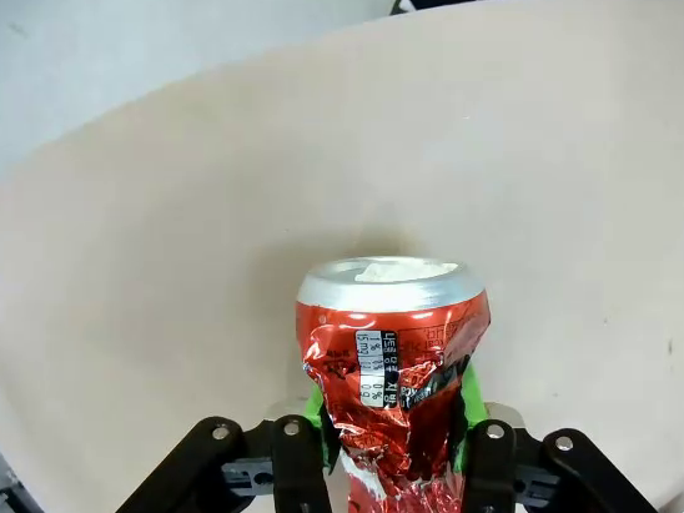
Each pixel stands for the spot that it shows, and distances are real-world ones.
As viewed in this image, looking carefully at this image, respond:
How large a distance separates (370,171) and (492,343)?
8.0cm

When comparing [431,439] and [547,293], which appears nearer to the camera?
[431,439]

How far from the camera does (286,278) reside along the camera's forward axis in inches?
5.83

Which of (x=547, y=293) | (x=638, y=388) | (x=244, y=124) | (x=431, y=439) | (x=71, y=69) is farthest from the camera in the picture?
(x=71, y=69)

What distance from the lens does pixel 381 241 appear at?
149 mm

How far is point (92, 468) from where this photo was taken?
0.516 ft

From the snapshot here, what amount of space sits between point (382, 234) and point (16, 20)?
1.027 m

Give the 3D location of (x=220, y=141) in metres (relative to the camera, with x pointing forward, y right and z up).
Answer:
(0.135, -0.038, 0.036)

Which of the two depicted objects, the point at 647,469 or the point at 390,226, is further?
the point at 647,469

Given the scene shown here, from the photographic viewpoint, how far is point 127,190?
0.442 ft

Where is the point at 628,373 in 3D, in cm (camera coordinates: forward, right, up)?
(17.8, 13.4, -5.5)

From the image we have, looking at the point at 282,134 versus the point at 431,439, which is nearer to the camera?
the point at 431,439

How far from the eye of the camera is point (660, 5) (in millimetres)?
138

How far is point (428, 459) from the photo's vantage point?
11.4 cm

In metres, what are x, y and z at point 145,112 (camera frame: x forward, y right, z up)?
(0.130, -0.063, 0.046)

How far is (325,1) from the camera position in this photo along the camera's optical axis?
2.513 ft

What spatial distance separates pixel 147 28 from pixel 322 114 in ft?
2.666

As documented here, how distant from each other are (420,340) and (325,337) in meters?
0.023

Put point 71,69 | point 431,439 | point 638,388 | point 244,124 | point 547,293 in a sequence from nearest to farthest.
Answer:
point 431,439, point 244,124, point 547,293, point 638,388, point 71,69

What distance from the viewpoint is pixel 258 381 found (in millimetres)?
156

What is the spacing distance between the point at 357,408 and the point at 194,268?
2.78 inches

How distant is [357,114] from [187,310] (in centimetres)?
8.5

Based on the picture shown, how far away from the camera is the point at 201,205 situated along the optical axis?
5.47 inches
